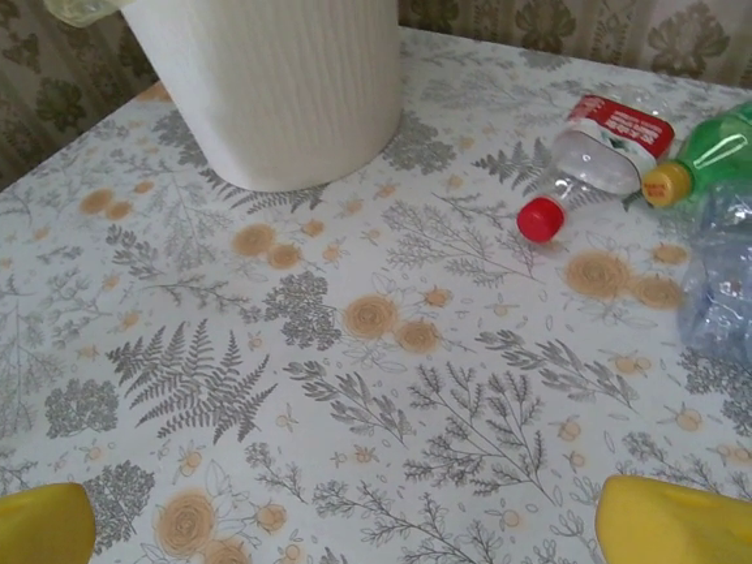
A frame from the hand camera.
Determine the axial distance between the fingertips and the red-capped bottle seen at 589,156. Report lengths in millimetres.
Something like 343 mm.

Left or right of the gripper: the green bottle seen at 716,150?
From what I can see, right.

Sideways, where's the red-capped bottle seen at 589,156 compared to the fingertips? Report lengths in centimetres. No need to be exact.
20 cm right or so.

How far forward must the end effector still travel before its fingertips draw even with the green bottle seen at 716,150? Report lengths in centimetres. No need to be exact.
Around 31 cm forward.

